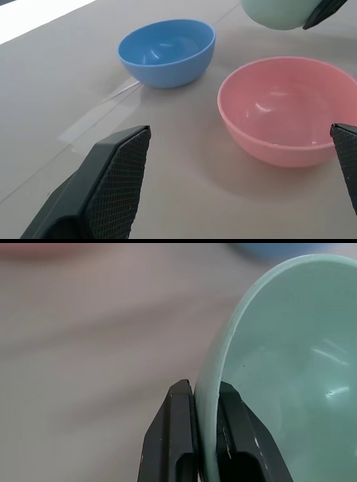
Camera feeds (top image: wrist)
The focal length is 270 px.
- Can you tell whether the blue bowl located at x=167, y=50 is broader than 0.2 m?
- no
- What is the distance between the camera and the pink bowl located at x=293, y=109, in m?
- 0.291 m
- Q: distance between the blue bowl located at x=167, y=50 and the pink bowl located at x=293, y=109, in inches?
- 8.6 in
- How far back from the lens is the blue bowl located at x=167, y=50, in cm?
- 41.3 cm
